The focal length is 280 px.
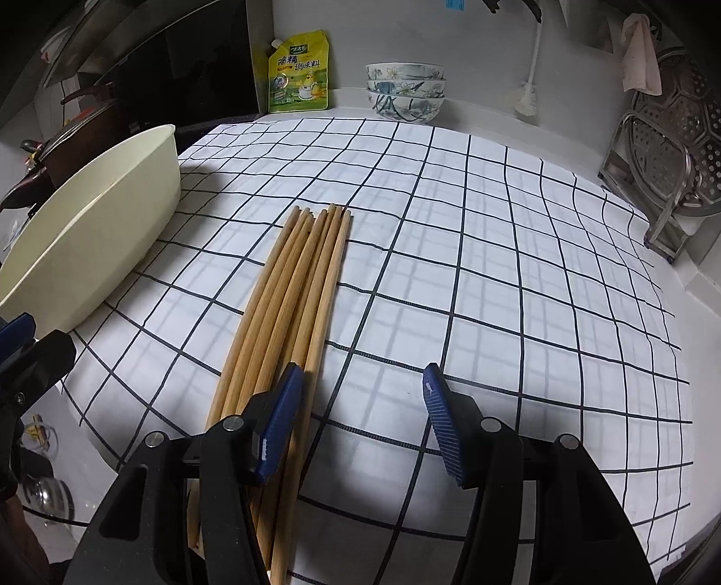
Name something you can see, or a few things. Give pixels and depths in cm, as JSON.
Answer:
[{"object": "checked cloth", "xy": [495, 252], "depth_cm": 18.9}]

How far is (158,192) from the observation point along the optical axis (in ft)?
0.564

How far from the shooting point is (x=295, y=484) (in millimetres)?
100

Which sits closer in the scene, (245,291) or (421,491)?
(421,491)

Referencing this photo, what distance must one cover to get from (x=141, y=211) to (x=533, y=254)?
0.314m

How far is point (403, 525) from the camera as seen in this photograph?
91mm

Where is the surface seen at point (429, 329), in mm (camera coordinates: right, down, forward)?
(37, 12, 150)

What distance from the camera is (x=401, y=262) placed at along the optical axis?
18.0cm

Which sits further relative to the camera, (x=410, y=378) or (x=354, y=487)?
(x=410, y=378)

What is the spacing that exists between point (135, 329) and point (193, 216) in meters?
0.126

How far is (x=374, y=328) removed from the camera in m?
0.151

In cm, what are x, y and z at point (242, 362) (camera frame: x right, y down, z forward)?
(-6.2, 2.8, 13.1)

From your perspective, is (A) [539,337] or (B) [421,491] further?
(A) [539,337]

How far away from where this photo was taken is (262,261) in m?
0.180

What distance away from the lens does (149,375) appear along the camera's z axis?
12.6 cm

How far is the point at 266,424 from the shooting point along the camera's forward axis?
0.078 metres

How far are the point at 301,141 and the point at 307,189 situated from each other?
128mm

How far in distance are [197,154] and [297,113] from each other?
8.41 inches
